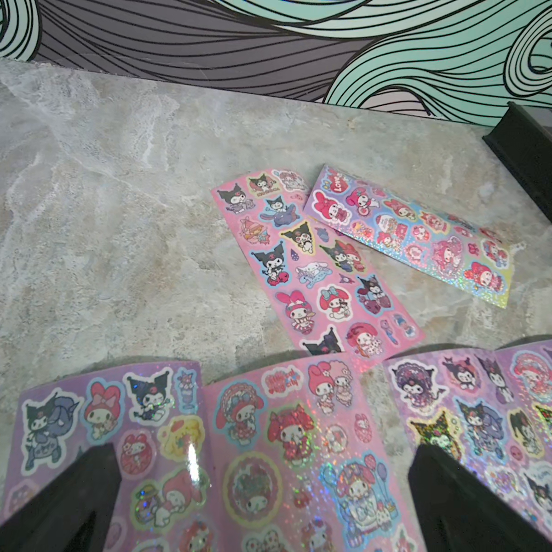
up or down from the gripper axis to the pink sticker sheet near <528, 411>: Down
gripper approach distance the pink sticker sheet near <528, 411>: 75 millimetres
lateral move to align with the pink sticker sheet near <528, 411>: Right by 166 millimetres
